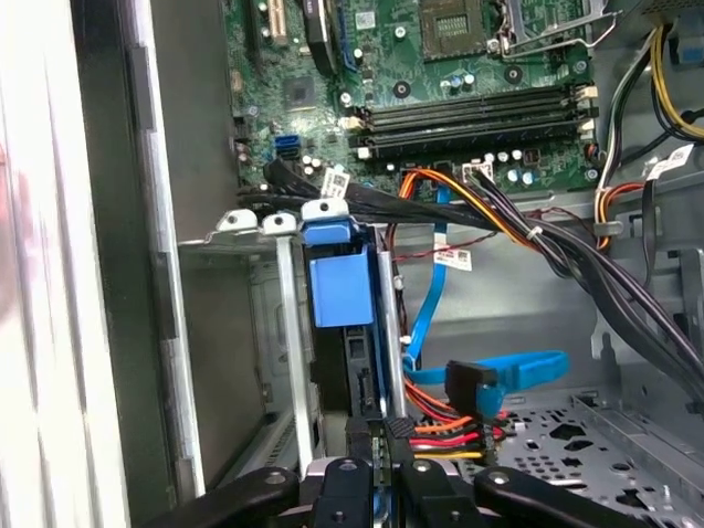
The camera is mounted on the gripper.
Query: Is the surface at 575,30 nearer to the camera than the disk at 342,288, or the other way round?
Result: I'd say the disk at 342,288.
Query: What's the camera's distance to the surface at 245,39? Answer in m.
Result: It's about 0.310 metres away.
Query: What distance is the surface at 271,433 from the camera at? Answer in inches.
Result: Close to 11.2 inches.
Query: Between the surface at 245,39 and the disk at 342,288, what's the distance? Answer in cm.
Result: They're about 23.3 centimetres apart.
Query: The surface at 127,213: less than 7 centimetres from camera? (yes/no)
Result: No.
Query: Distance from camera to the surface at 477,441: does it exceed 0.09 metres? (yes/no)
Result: Yes.
